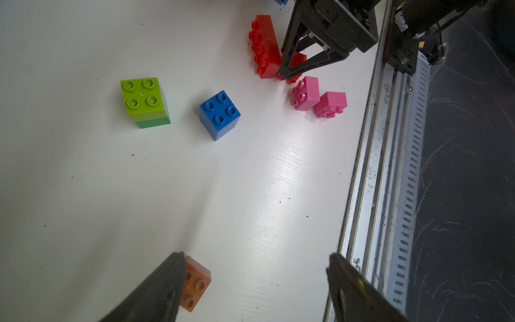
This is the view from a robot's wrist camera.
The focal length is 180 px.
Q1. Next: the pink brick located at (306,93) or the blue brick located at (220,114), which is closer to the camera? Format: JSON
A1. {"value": "blue brick"}

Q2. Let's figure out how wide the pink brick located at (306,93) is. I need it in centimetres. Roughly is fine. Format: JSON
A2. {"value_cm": 4}

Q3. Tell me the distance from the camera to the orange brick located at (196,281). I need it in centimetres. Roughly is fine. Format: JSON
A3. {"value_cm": 17}

